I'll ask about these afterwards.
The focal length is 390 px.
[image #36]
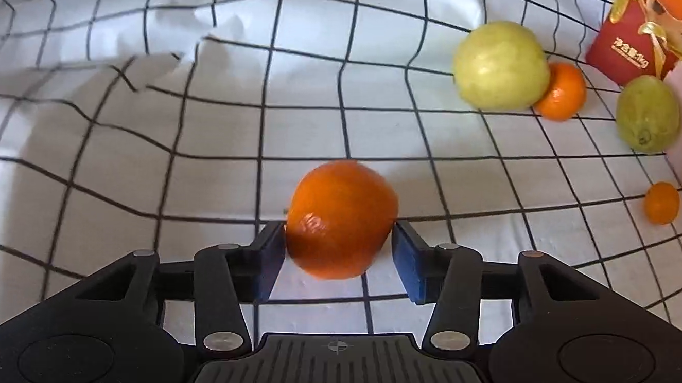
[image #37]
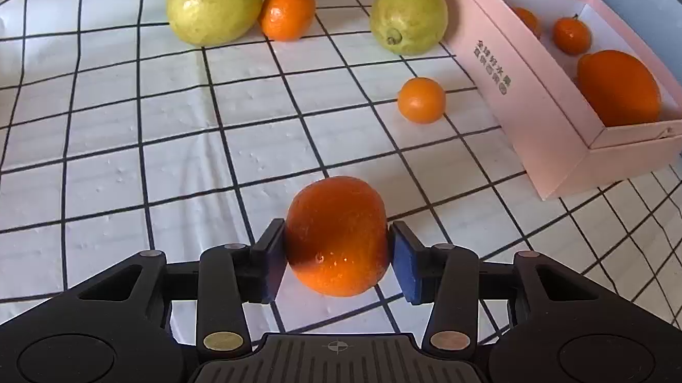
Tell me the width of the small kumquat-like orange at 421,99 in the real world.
30 millimetres, roughly.
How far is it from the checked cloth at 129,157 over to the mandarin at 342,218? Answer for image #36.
That's roughly 111 millimetres.
